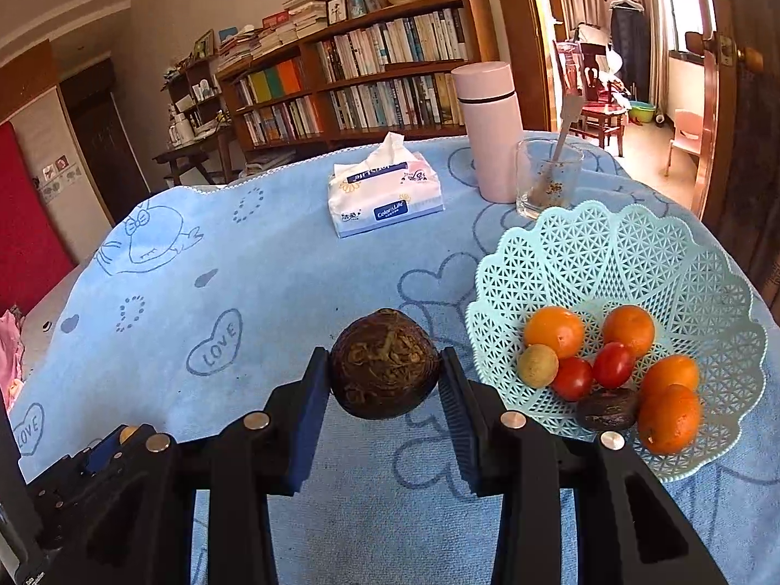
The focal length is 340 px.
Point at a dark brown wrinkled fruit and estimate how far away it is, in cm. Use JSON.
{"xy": [383, 363], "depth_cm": 10.6}
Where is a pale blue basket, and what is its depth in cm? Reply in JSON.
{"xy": [660, 264], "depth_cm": 20.4}
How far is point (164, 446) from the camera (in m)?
0.06
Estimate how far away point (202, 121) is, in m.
2.17
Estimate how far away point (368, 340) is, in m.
0.11
